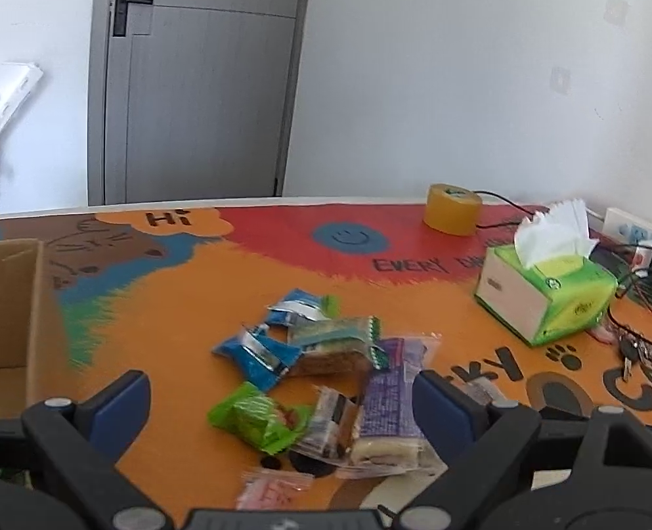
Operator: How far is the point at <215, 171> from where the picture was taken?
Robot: Approx. 2.05 metres.
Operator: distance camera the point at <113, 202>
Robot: Approx. 1.89 metres.
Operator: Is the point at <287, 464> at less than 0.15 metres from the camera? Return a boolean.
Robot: False
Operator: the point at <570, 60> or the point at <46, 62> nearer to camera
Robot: The point at <570, 60>.
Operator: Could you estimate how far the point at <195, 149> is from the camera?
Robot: Approx. 1.96 metres.
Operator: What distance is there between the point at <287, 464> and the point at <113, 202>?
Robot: Approx. 1.87 metres.
